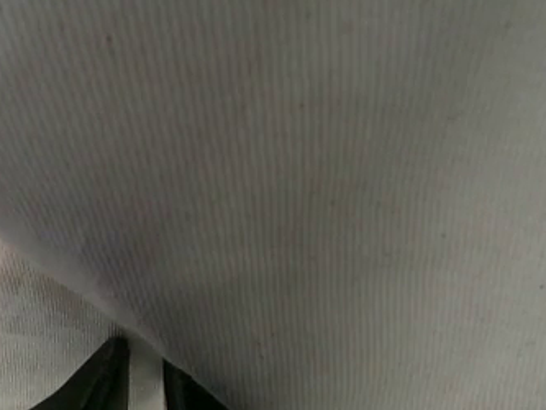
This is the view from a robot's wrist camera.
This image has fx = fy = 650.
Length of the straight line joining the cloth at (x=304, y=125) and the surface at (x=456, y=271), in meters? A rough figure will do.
0.05

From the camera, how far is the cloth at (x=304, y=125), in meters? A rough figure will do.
0.12

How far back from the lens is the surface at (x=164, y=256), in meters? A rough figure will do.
0.13

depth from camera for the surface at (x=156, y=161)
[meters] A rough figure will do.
0.12

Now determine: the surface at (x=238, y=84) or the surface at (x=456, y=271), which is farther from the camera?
surface at (x=456, y=271)

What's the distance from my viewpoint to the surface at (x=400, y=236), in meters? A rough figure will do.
0.14

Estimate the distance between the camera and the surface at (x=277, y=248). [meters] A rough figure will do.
0.13

